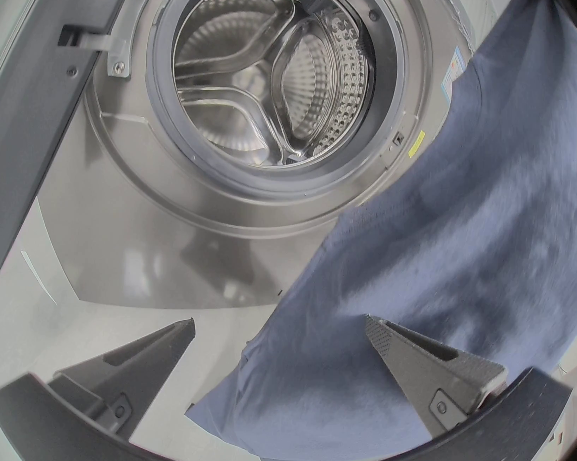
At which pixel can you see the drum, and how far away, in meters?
(269, 71), 0.346 meters

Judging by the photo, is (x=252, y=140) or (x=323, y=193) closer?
(x=323, y=193)

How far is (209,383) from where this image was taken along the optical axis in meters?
0.254

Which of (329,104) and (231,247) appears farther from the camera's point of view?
(329,104)

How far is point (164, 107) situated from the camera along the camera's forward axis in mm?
130

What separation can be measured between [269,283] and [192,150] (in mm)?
284

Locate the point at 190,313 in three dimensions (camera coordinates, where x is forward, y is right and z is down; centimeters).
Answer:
(33.9, -20.7, 18.0)

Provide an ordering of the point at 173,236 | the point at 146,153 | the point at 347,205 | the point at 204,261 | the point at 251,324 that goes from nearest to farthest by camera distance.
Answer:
the point at 146,153 < the point at 173,236 < the point at 204,261 < the point at 347,205 < the point at 251,324

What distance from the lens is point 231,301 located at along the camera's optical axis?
14.24 inches

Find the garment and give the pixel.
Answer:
[488, 227]

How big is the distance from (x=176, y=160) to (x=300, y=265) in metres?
0.285

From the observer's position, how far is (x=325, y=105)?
46.4cm

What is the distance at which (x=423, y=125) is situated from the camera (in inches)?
10.15

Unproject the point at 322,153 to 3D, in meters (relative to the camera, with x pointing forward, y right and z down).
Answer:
(0.307, 0.061, -0.136)

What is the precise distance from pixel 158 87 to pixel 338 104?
473 mm

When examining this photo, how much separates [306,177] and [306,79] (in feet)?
1.176

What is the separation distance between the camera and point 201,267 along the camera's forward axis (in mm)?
268

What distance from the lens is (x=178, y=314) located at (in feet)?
1.067

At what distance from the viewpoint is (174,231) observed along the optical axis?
21.1cm
